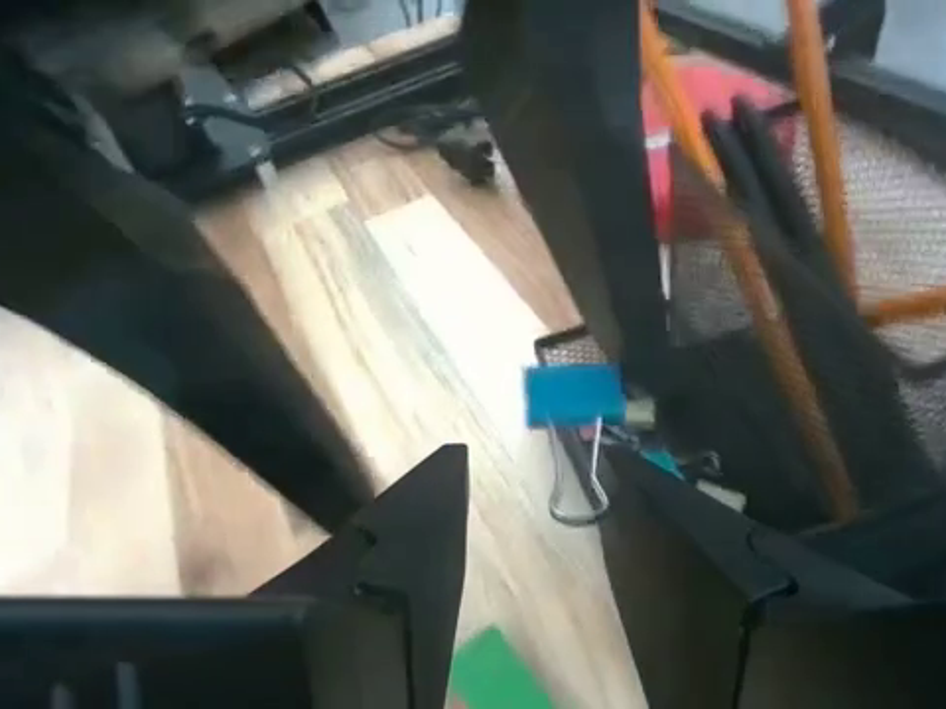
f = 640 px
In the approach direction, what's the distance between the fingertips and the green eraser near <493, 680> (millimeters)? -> 46 mm
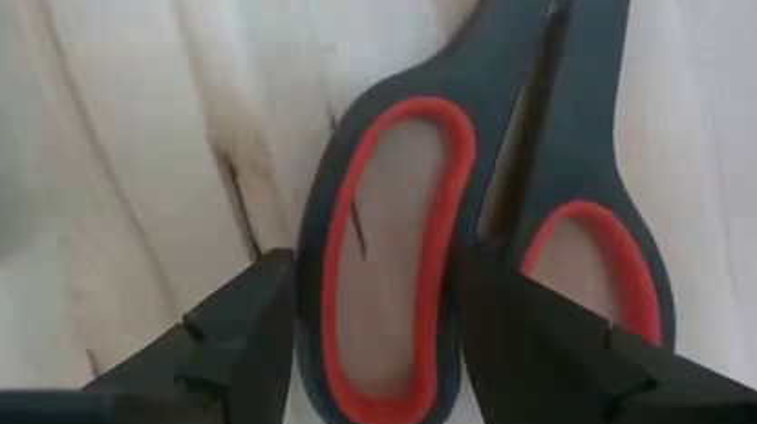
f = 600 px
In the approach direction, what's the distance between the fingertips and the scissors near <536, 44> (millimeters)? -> 11 mm
